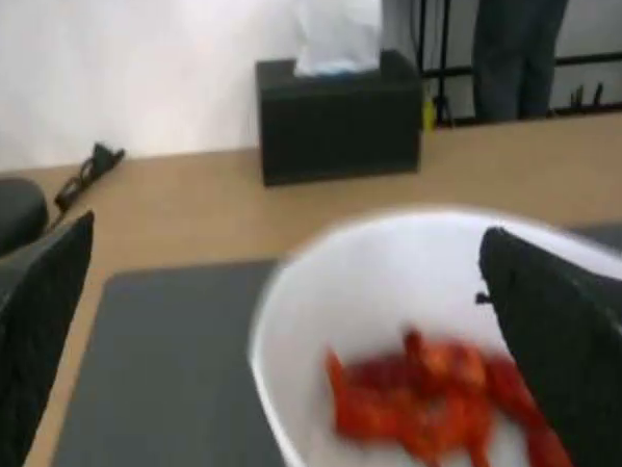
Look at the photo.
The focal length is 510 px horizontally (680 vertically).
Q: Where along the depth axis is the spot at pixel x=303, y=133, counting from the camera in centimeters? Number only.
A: 61.8
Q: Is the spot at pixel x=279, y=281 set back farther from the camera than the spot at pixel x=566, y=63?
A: No
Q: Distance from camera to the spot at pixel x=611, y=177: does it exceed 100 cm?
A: No
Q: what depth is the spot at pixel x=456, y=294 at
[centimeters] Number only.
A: 36.1
